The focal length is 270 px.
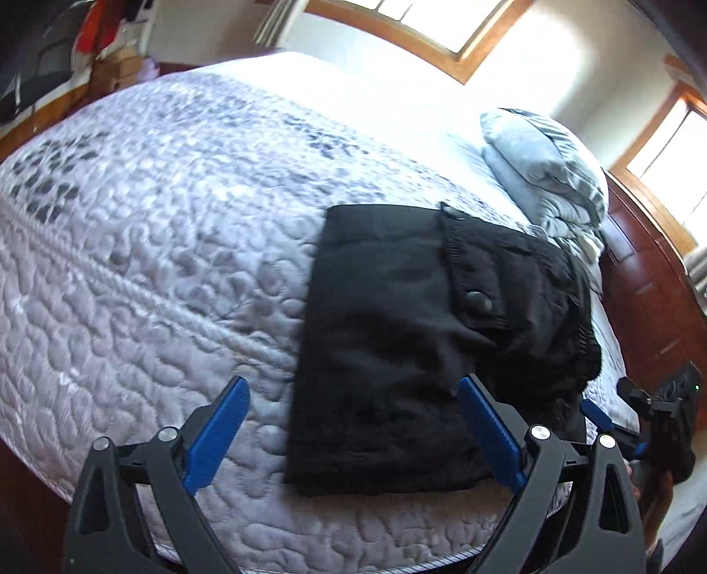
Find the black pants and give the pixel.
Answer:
(398, 344)

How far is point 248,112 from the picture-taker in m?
0.392

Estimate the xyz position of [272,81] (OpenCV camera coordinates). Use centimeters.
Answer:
(-24.1, -65.8, 59.4)

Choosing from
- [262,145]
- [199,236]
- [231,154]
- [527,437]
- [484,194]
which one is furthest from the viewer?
[484,194]

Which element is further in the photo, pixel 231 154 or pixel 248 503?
pixel 231 154

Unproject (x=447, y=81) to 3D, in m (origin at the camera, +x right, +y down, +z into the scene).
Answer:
(0.702, -1.602, 1.420)

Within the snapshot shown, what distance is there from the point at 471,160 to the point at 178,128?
3.725ft

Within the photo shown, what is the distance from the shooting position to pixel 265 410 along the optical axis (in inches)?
6.49

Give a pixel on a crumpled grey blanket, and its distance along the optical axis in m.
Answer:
(543,175), 0.832 m

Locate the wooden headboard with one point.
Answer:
[655,283]

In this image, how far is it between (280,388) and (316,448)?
2.18 inches

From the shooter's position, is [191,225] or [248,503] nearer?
[248,503]

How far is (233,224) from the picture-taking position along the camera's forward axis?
0.228 metres

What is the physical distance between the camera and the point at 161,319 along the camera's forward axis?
6.22 inches

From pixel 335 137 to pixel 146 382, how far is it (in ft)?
1.704

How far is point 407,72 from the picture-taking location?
4.628 feet

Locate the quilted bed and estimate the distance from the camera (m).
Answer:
(155, 273), 0.169 m

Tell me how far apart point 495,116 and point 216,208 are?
153.3 centimetres

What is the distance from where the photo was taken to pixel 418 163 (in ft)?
2.127

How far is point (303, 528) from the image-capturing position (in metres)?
0.123

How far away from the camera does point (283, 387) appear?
18.0 centimetres

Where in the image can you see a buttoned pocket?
[482,305]
